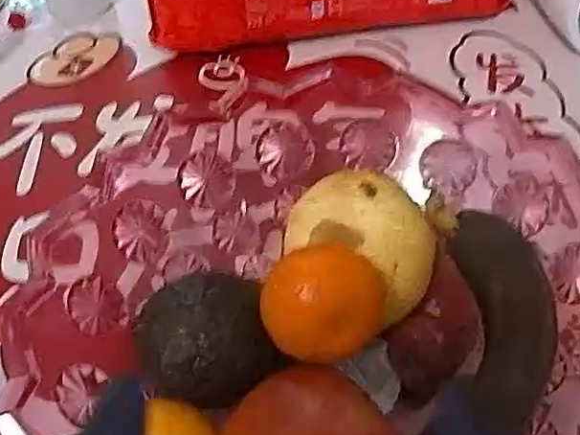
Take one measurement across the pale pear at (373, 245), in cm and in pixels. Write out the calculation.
Physical size ≈ 6.9 cm
Opposite edges: (303, 192), (428, 288)
Size in pixels = sqrt((428 - 303)^2 + (288 - 192)^2) = 158 px
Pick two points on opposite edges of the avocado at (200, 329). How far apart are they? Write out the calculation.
Physical size ≈ 5.5 cm
Opposite edges: (181, 276), (228, 409)
Size in pixels = sqrt((228 - 181)^2 + (409 - 276)^2) = 141 px
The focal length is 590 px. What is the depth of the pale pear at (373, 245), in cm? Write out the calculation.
Depth = focal length * physical size / size in pixels = 590 * 6.9 / 158 = 25.8 cm
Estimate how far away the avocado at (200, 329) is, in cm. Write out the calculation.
Depth = focal length * physical size / size in pixels = 590 * 5.5 / 141 = 23.0 cm
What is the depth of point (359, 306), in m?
0.204
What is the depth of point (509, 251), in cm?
25.0
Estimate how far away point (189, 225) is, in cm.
28.2
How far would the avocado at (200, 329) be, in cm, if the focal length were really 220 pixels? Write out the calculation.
Depth = focal length * physical size / size in pixels = 220 * 5.5 / 141 = 8.6 cm
